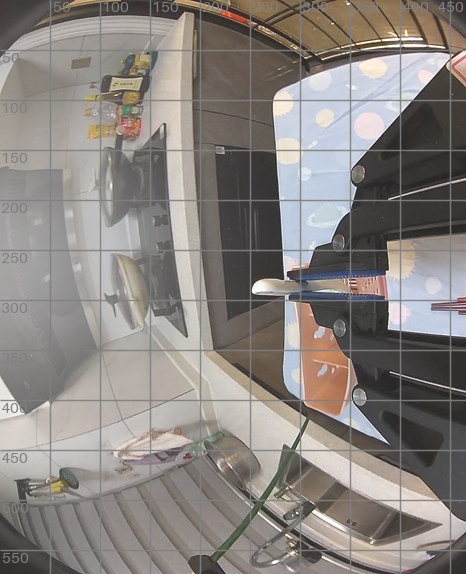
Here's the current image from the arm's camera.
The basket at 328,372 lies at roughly 280 mm from the camera.
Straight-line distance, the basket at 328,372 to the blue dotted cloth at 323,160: 321 mm.
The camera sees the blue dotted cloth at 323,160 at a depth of 297 mm.
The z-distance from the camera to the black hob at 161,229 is 714 mm.
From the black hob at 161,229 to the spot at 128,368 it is 618 mm.
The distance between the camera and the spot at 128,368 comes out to 842 mm.
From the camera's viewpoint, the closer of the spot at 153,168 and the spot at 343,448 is the spot at 343,448.
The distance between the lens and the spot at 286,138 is 321 mm.
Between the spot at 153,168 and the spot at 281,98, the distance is 531 mm.
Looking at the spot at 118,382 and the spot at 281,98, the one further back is the spot at 118,382.
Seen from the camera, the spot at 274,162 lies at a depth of 742 mm.
